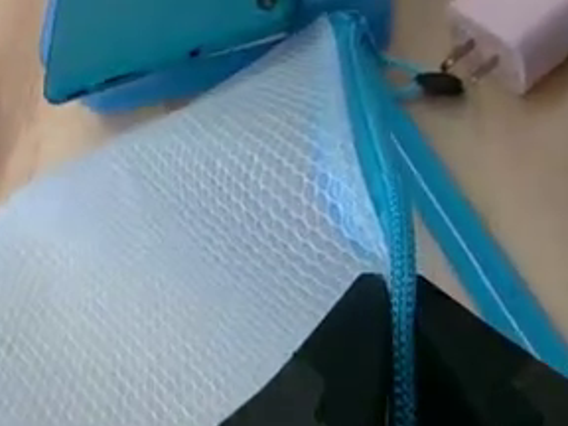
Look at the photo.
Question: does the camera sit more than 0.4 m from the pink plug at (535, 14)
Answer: no

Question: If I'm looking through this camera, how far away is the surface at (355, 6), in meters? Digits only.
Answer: 0.252

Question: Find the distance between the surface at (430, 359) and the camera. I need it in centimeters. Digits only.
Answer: 7.8

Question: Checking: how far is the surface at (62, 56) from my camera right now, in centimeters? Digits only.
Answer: 26.4

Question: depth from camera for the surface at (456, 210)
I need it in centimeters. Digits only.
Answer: 22.0

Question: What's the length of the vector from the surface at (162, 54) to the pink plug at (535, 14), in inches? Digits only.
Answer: 5.5

